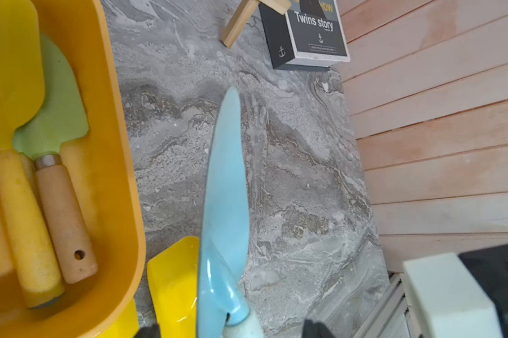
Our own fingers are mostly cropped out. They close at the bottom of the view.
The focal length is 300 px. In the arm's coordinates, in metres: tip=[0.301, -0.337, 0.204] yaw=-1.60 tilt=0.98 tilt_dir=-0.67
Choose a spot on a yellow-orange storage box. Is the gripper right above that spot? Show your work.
Yellow-orange storage box: at (116, 150)
Spot straight below the gripper: (76, 288)
Offset right in the image ≈ 0.006 m
Offset up in the image ≈ 0.089 m
Image right, in the arm's axes = (cos(yaw), sin(yaw)) = (cos(-1.60), sin(-1.60)) = (-0.029, -1.000)
Image up, in the arm's axes = (-sin(yaw), cos(yaw)) = (1.000, -0.029)
Move = offset right * image right + offset up * image up = 0.006 * (-0.029, -1.000) + 0.089 * (1.000, -0.029) = (0.089, -0.009) m
Target = tip + move = (0.301, -0.337) + (0.089, -0.009) = (0.390, -0.346) m
Distance to move = sqrt(0.089^2 + (-0.009)^2) = 0.089 m
Lined up (within 0.02 m)? 0.089 >= 0.02, so no
